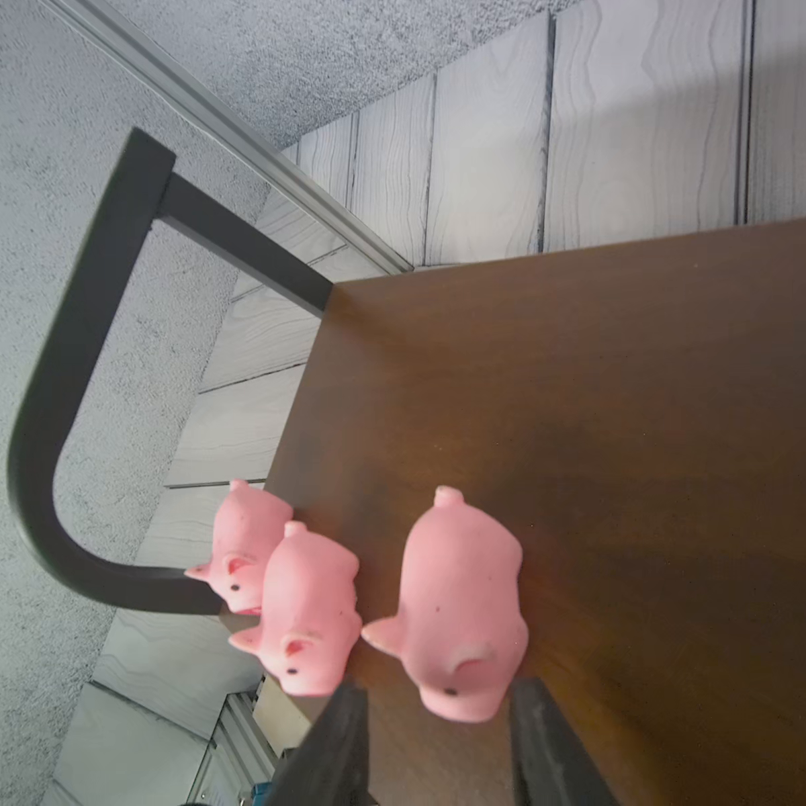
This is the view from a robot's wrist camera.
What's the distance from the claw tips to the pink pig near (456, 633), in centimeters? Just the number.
0.9
